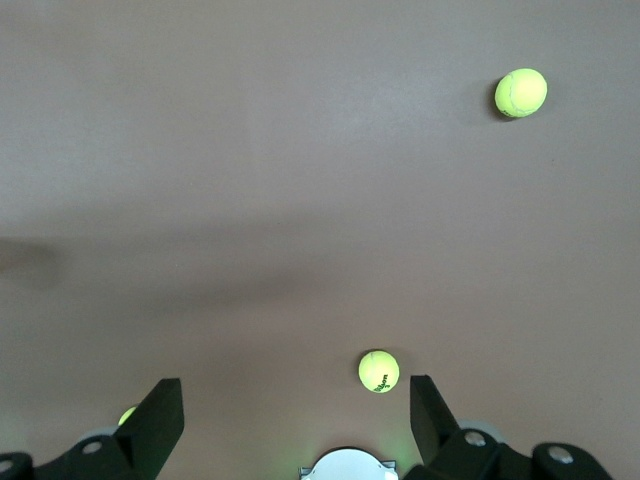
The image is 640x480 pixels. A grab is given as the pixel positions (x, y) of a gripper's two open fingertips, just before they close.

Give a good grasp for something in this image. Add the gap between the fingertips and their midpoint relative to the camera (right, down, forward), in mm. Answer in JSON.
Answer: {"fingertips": [[512, 64], [523, 123]], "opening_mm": 85, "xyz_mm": [281, -212, 553]}

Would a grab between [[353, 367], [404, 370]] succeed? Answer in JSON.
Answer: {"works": true}

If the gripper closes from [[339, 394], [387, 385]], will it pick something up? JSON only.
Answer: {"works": false, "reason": "slips"}

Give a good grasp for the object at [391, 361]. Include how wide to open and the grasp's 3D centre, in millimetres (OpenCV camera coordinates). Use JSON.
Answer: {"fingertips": [[354, 373], [403, 364]], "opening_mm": 85, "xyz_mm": [96, 218, 659]}

